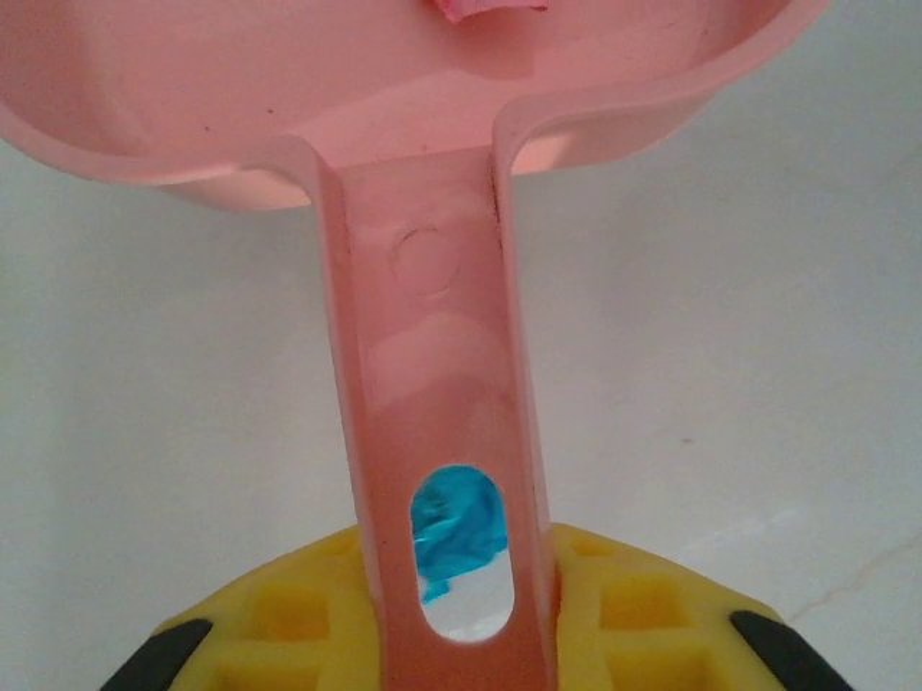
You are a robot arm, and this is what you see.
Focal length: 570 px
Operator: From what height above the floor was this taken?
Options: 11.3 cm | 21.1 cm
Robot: 21.1 cm
